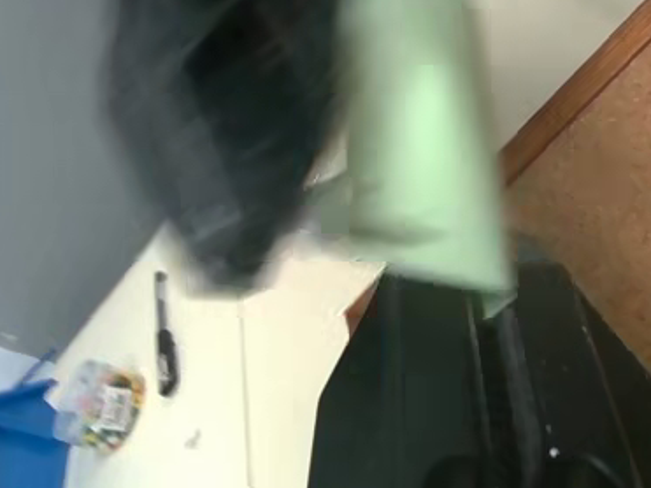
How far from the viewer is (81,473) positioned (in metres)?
0.57

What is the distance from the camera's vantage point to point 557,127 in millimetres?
261

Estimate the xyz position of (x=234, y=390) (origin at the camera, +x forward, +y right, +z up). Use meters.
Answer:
(0.419, -0.052, -0.084)

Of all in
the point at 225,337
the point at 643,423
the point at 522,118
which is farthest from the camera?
the point at 225,337

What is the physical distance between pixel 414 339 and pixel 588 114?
0.21 m

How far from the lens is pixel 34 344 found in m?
0.88

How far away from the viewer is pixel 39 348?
883 millimetres

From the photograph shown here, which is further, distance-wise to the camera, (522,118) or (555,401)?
(522,118)

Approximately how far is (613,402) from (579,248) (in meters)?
0.18

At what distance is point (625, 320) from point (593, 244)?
3.2 cm

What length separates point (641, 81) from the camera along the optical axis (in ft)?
0.78

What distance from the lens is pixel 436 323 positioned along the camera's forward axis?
0.223ft

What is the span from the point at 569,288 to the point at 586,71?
0.21 metres

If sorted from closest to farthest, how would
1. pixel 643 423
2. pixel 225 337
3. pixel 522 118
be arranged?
pixel 643 423 < pixel 522 118 < pixel 225 337

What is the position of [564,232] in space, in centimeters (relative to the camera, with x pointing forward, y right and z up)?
(23.9, 8.5, 0.4)

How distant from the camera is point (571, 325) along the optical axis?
6.7 centimetres

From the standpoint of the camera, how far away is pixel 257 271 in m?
0.07

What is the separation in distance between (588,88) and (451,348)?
22.0 cm

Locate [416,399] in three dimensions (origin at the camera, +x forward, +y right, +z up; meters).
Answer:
(0.062, 0.008, -0.014)

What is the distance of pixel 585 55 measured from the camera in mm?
276

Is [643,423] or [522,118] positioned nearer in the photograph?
[643,423]

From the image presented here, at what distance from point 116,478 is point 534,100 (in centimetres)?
39.1
